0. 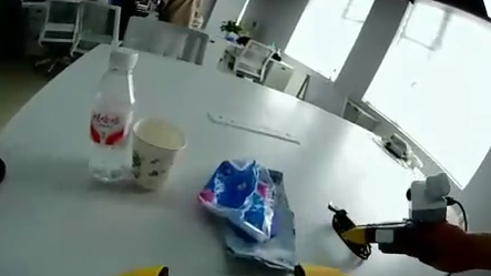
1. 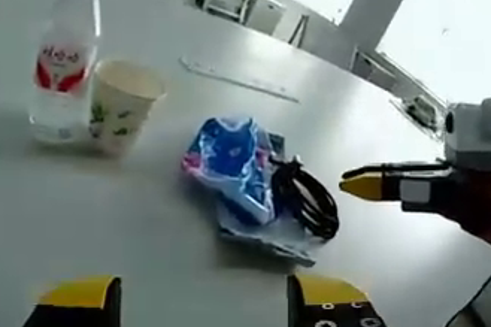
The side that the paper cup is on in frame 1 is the left.
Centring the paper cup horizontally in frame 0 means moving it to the right.
